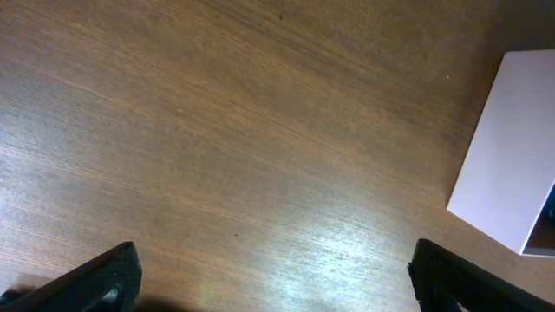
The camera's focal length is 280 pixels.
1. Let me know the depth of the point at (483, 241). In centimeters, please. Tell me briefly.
Depth: 38.1 centimetres.
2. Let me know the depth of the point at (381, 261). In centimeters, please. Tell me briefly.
Depth: 35.6 centimetres.
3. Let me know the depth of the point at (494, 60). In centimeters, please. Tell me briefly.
Depth: 30.2 centimetres.
